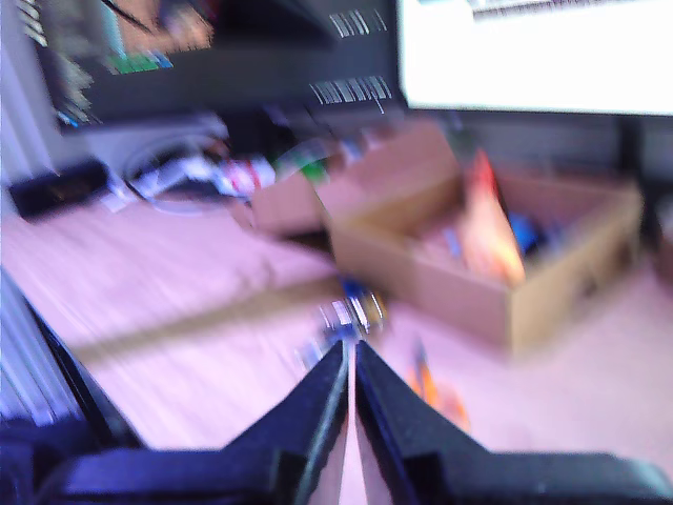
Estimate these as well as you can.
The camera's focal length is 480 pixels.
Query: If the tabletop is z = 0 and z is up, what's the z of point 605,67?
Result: 15.6 centimetres.
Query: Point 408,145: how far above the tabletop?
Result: 8.0 centimetres.
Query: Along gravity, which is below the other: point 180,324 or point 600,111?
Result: Point 180,324.
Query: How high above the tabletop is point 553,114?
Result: 10.8 centimetres.
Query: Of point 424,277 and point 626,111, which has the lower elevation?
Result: Point 424,277.
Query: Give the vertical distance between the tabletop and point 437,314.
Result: 1.6 centimetres.
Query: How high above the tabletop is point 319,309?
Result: 0.0 centimetres.
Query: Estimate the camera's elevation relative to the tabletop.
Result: 24.7 centimetres.
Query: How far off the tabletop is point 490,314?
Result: 3.9 centimetres.
